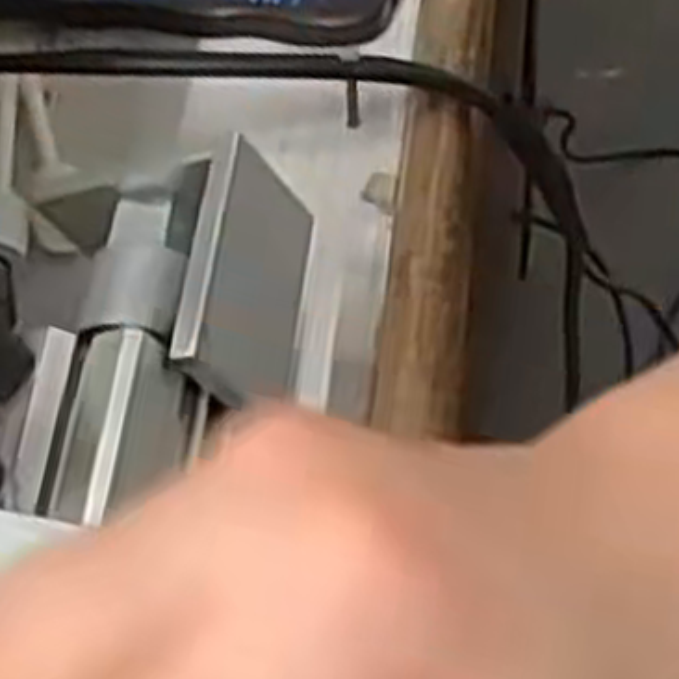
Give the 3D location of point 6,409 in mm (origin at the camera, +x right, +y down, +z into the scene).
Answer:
(-69, 14, 306)

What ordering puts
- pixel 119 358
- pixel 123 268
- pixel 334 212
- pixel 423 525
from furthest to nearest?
1. pixel 334 212
2. pixel 123 268
3. pixel 119 358
4. pixel 423 525

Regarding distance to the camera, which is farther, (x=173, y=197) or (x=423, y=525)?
(x=173, y=197)

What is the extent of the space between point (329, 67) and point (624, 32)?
1371 mm

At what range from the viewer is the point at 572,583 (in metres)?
0.179

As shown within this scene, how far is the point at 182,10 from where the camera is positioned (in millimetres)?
489

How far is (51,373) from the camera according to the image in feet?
1.005

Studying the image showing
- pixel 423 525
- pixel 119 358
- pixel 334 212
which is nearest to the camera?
pixel 423 525

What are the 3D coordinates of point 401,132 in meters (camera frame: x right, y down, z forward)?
(0.019, -0.064, 0.452)

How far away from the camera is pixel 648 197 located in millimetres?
1358

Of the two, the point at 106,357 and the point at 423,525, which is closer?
the point at 423,525

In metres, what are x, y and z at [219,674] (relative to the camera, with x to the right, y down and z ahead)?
(-0.013, 0.036, 0.161)

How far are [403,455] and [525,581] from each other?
0.021 meters

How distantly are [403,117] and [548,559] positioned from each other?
0.960 feet

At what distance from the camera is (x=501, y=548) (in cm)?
17.4

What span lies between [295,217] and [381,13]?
14.6 centimetres

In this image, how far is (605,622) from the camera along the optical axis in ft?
0.593

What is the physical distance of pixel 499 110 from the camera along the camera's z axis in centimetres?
45.8

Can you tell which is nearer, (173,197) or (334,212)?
(173,197)

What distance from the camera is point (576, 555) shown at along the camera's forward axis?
182 millimetres

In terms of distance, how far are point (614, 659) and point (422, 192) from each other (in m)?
0.268

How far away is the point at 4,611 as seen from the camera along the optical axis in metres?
0.177

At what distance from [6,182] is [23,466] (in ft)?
0.558
